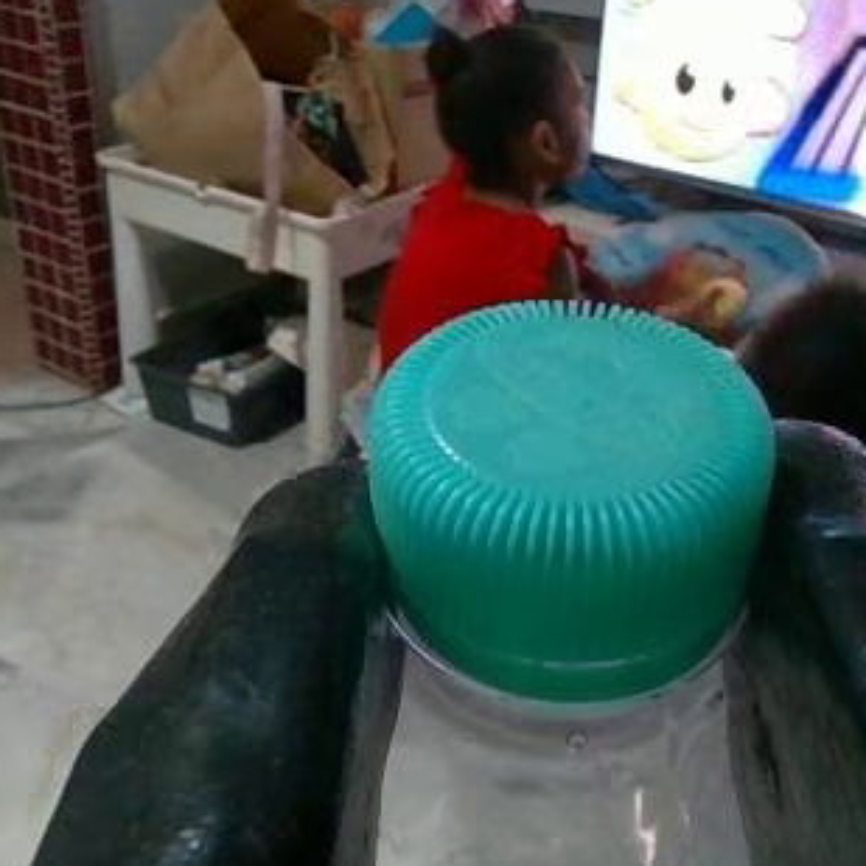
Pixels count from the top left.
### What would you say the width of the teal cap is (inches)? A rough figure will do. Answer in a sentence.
It measures about 1 inch.

